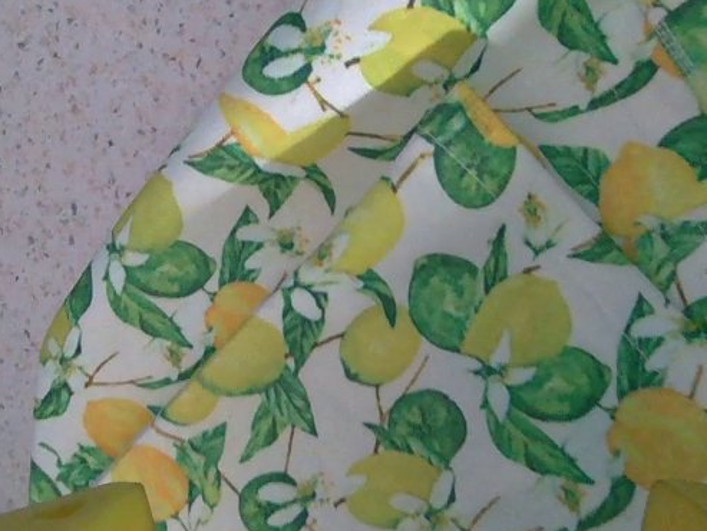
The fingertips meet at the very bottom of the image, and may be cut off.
Prompt: How far must you still advance to be level with the printed cloth at (415,325)?
Response: Around 53 mm to go.

Prompt: Quick one: lateral offset from the jaws to the printed cloth at (415,325)?
Response: For the printed cloth at (415,325): 5 mm right.

Prompt: In the end effector frame, what up/down move lines me up with the printed cloth at (415,325)?
Response: 6 mm up in the tool frame.

